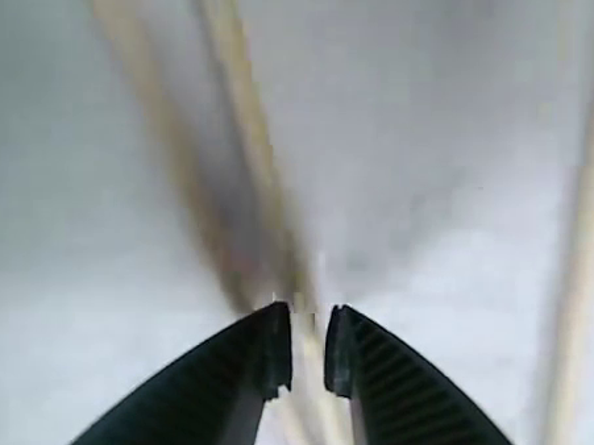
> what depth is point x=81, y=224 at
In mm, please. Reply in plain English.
The z-distance from the camera to point x=81, y=224 is 147 millimetres.
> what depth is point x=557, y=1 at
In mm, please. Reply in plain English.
The z-distance from the camera to point x=557, y=1 is 125 millimetres.
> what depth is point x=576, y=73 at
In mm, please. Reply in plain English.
The z-distance from the camera to point x=576, y=73 is 130 millimetres.
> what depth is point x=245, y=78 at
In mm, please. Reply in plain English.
The z-distance from the camera to point x=245, y=78 is 133 millimetres.
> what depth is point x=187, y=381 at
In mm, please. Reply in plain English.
The z-distance from the camera to point x=187, y=381 is 109 millimetres.
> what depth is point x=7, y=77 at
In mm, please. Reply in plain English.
The z-distance from the camera to point x=7, y=77 is 132 millimetres.
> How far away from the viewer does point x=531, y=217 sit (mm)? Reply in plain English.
In camera coordinates, point x=531, y=217 has a depth of 143 millimetres.
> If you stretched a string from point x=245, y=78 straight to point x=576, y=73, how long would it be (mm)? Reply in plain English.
The actual distance between point x=245, y=78 and point x=576, y=73 is close to 73 millimetres.
